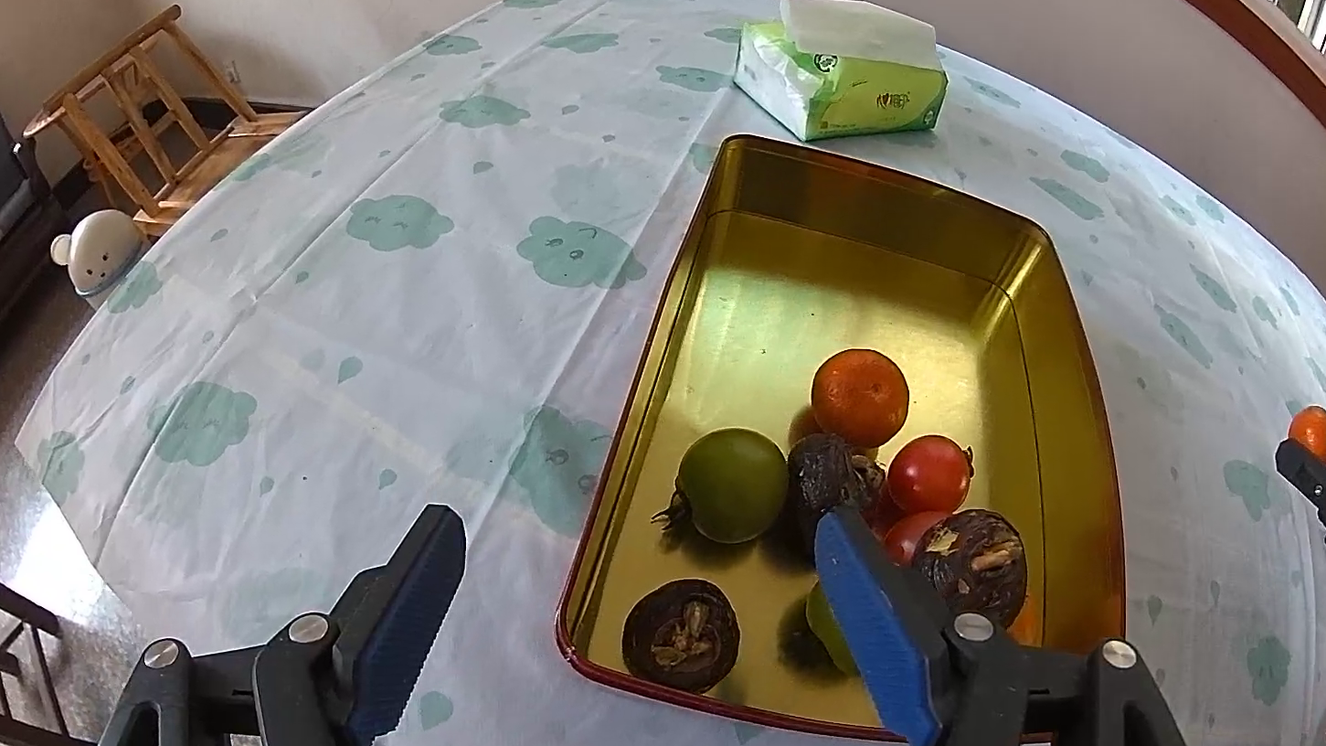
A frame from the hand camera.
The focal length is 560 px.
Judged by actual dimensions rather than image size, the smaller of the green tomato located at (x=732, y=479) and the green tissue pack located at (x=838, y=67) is the green tomato.
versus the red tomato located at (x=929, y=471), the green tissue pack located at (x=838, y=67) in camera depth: farther
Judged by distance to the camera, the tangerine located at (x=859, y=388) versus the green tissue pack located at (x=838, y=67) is closer.
